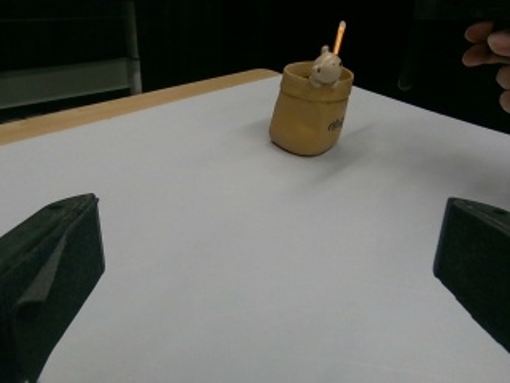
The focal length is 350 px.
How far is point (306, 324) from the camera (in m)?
0.200
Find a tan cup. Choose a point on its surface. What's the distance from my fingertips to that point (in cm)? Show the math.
Where the fingertips would meet: pixel (262, 215), depth ≈ 11.4 cm
Tan cup: pixel (309, 112), depth ≈ 33.9 cm
Forward = object depth − fingertip depth = 33.9 − 11.4 = 22.5 cm
Right of the fingertips ≈ 6.6 cm
Down from the fingertips ≈ -8.6 cm
Total distance = √(forward² + right² + down²) = √(22.5² + 6.6² + (-8.6)²) = 25.0 cm
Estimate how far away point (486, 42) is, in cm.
29.6
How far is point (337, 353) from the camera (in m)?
0.187
